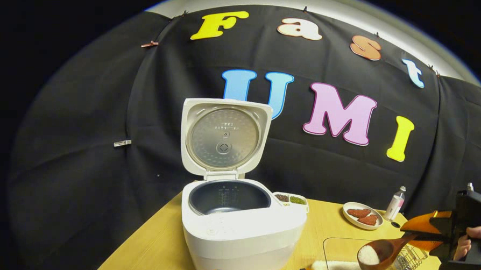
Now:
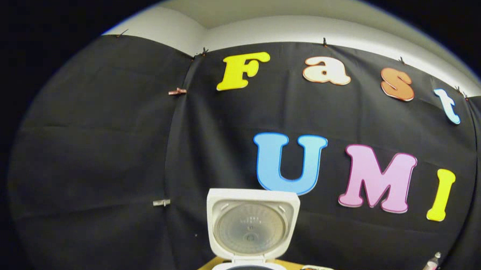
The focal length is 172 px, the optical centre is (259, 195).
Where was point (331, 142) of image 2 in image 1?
[297, 79]
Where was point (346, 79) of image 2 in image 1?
[318, 37]
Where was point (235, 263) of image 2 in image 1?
[208, 179]
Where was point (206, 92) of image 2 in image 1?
[179, 41]
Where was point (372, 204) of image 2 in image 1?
[335, 134]
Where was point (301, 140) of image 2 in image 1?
[269, 75]
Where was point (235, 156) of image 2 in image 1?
[202, 91]
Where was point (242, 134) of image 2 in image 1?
[211, 72]
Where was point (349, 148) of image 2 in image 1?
[314, 85]
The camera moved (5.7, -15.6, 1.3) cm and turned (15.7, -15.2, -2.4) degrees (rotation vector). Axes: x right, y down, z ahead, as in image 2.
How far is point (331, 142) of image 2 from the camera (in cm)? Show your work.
Match in image 1: (297, 79)
Lens distortion: too large to triangulate
Depth: about 66.4 cm
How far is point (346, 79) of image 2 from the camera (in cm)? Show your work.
Match in image 1: (318, 37)
Lens distortion: too large to triangulate
Depth: about 57.4 cm
